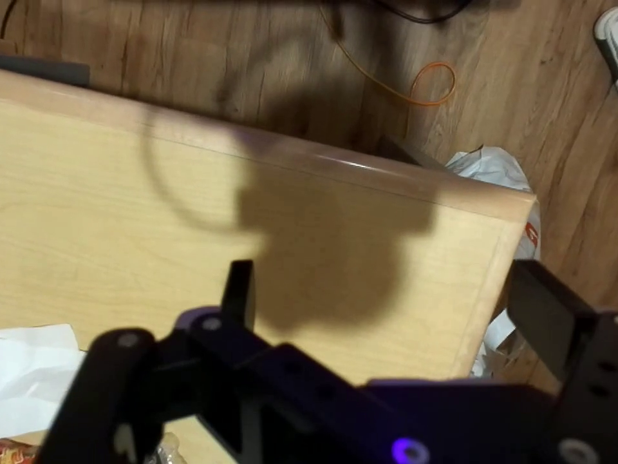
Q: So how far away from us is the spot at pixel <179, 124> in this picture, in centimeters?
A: Looks like 43.1 cm.
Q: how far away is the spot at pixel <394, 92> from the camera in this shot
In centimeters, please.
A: Its depth is about 114.8 cm.
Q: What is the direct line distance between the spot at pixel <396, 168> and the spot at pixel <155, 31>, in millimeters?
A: Roughly 954 mm.
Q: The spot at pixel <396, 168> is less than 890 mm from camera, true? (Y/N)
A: Y.
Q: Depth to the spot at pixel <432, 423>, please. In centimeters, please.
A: I'd estimate 8.6 cm.
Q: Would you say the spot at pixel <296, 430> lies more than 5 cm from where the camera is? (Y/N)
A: Y.
